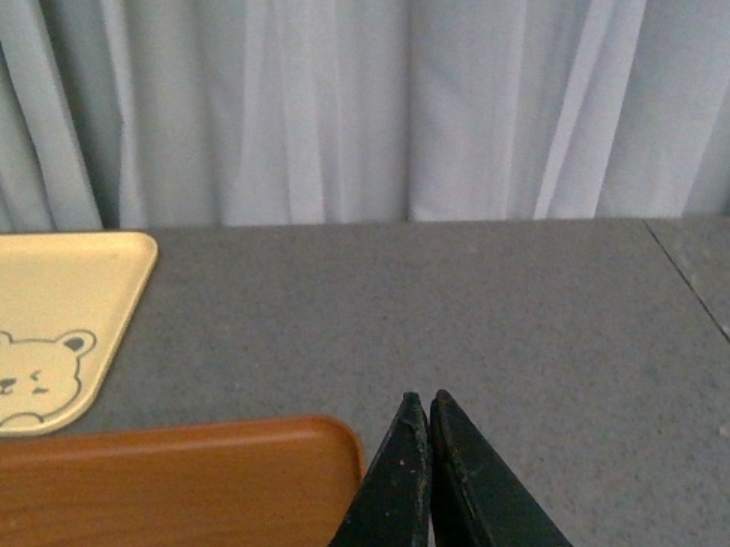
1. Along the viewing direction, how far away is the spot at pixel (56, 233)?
Roughly 56.3 centimeters
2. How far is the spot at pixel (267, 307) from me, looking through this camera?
Roughly 48.6 centimeters
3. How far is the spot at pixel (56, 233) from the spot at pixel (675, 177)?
Roughly 58.4 centimeters
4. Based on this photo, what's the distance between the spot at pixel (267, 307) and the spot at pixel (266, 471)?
Roughly 16.0 centimeters
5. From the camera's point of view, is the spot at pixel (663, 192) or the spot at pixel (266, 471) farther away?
The spot at pixel (663, 192)
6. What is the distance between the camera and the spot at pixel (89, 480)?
Roughly 35.4 centimeters
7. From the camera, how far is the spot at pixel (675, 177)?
Roughly 55.4 centimeters
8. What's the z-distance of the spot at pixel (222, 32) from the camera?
Roughly 47.5 centimeters
